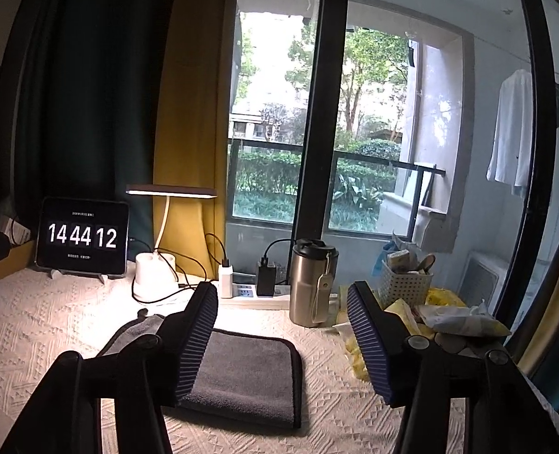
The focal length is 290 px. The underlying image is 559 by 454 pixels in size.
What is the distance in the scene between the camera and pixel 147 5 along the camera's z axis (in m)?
0.455

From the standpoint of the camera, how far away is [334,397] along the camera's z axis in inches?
14.26

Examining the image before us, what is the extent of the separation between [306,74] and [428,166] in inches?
69.30

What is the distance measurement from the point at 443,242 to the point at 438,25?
180.7 cm

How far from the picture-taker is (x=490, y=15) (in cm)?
144.1

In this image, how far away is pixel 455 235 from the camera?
2078 millimetres

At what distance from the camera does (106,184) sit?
61.9cm

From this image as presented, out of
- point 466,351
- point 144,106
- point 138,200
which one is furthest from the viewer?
point 138,200

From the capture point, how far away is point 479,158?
188.9 centimetres

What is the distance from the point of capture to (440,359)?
0.074 metres

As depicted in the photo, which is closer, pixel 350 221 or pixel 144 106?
pixel 144 106

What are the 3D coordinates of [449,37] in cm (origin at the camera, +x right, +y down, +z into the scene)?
(144.3, -158.5, 172.0)

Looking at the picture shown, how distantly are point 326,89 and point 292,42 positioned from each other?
0.414 meters

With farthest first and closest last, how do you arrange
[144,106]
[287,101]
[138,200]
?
[287,101] > [138,200] > [144,106]

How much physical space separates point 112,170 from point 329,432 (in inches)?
27.27

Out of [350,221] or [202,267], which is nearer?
[202,267]

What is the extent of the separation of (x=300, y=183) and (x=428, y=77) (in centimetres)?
214.8

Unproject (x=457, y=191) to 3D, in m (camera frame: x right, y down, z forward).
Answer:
(1.436, -0.267, 1.998)

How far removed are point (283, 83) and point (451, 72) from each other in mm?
1883

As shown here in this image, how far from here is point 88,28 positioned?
1.559ft

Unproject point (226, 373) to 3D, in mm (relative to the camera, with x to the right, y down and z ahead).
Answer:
(-78, 219, 382)

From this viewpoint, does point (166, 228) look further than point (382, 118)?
No

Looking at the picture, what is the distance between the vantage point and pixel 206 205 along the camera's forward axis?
0.600m
